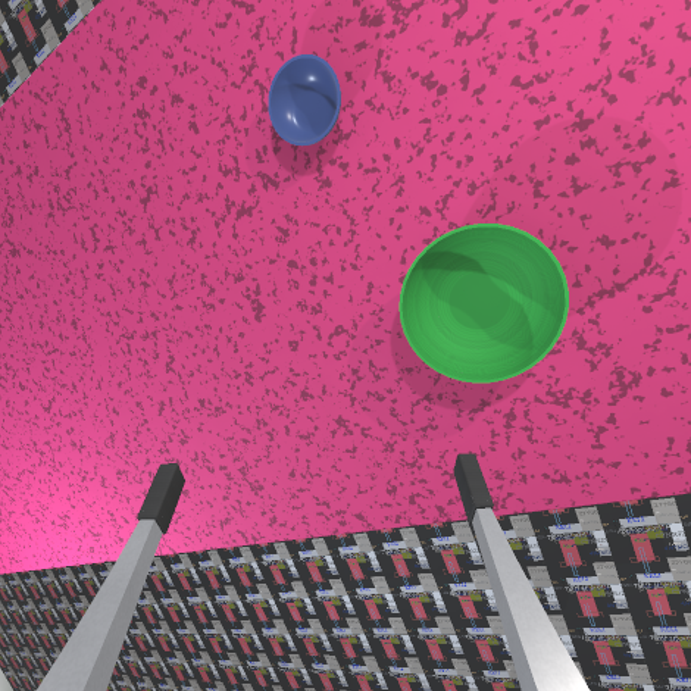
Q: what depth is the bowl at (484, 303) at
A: 40 centimeters
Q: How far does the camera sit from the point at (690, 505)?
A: 117 centimeters
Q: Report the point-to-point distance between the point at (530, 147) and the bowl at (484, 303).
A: 15 centimeters
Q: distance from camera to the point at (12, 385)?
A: 71 centimeters
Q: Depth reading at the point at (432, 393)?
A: 44 centimeters
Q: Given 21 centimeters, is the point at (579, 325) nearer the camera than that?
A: no
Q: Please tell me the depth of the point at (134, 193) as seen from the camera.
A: 52 centimeters
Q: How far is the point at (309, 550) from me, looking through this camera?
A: 172 centimeters
